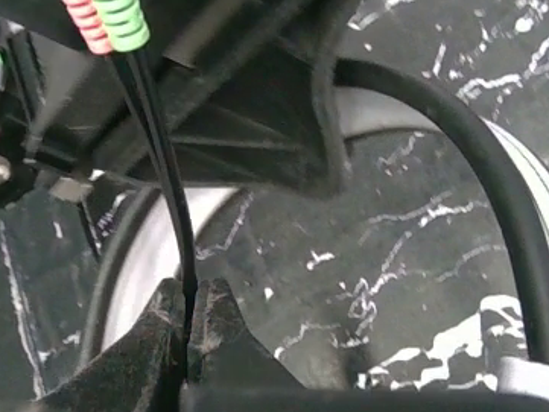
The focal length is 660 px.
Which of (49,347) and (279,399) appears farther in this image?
(49,347)

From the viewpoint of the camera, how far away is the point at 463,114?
0.509ft

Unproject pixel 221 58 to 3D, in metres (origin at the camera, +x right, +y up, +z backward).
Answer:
(-0.011, 0.029, -0.129)

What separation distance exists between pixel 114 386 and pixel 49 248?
15.12 inches

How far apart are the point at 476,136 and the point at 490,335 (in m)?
0.20

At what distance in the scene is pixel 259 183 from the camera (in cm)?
19.9

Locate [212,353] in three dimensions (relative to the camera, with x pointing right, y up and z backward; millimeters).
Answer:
(-9, -21, -95)

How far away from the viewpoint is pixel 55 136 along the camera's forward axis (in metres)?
0.14

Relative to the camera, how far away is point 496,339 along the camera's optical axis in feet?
1.08

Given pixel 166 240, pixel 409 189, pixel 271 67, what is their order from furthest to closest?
pixel 409 189
pixel 166 240
pixel 271 67

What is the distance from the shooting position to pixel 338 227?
14.54 inches

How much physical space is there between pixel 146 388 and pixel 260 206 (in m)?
0.31

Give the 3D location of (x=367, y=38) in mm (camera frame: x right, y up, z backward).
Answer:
(52, 96, -385)

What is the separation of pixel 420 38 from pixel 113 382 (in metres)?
0.33

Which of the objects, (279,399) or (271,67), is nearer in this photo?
(279,399)

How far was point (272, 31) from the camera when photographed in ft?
0.41

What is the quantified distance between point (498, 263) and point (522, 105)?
8.2 centimetres

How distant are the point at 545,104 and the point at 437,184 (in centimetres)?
6.6

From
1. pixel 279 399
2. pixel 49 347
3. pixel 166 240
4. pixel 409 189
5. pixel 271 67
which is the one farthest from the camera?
pixel 49 347

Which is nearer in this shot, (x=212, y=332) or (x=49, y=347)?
(x=212, y=332)

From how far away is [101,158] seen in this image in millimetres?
153

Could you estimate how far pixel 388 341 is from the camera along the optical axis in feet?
1.14

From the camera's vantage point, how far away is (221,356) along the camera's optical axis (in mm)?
94
